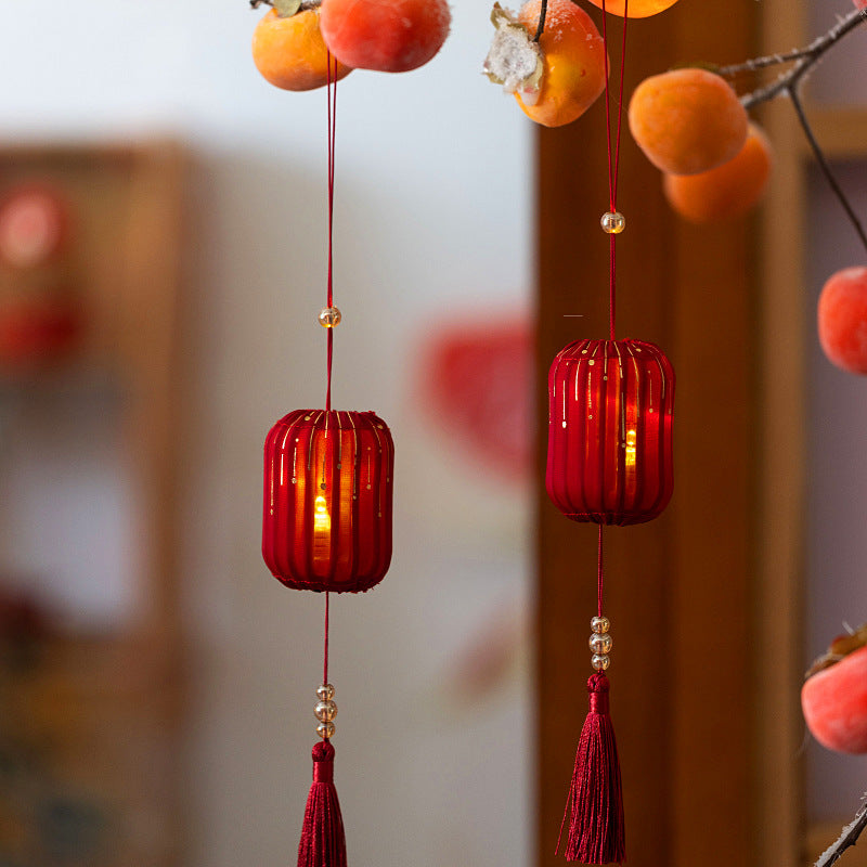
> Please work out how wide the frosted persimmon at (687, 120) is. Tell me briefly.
The true width of the frosted persimmon at (687, 120) is 0.045m.
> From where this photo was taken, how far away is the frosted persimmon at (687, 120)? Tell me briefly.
The depth of the frosted persimmon at (687, 120) is 0.661m.
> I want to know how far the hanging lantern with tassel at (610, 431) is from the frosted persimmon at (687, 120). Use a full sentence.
The frosted persimmon at (687, 120) lies at a distance from the hanging lantern with tassel at (610, 431) of about 0.122m.
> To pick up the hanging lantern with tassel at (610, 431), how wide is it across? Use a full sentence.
The estimated width of the hanging lantern with tassel at (610, 431) is 0.046m.
